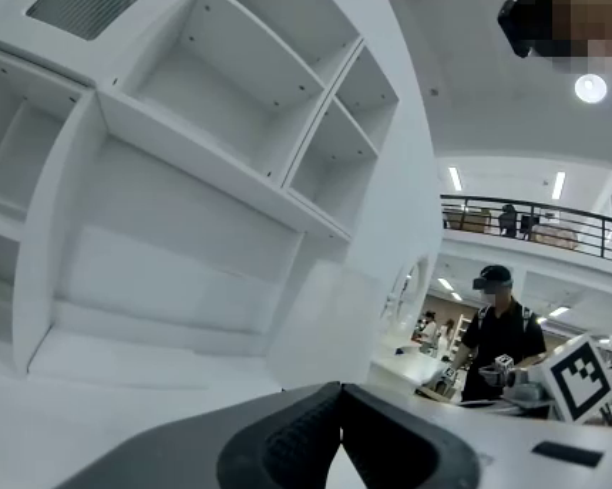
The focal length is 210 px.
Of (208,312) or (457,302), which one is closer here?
(208,312)

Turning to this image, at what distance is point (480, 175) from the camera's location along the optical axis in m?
4.11

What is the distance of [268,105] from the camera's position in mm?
687

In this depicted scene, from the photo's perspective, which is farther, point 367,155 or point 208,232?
point 367,155

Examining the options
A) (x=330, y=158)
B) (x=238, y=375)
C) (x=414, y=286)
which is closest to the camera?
(x=238, y=375)

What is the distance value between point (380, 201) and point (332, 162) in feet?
1.39

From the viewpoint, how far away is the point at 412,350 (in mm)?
1581

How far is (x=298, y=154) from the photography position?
20.45 inches

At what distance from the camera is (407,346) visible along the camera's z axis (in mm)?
1530

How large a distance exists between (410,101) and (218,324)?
1.74 meters

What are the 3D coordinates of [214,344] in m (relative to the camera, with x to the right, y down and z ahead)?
(-0.320, 0.328, 0.663)

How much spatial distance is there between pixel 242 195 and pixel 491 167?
5.66 metres

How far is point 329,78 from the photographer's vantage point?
55.7cm

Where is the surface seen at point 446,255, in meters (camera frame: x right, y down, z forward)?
(2.888, 0.152, 3.885)

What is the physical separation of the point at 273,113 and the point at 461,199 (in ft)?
16.24

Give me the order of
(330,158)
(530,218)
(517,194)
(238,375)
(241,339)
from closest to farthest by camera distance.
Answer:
(238,375) → (241,339) → (330,158) → (530,218) → (517,194)

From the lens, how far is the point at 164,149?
1.522ft

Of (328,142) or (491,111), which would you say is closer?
(328,142)

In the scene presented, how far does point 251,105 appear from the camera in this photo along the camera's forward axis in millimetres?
667

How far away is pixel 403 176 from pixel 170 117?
1280mm

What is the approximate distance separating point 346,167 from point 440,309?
5.14 meters

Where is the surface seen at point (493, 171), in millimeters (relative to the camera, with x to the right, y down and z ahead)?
(4204, -1884, 3831)

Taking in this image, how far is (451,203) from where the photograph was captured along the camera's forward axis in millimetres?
4229
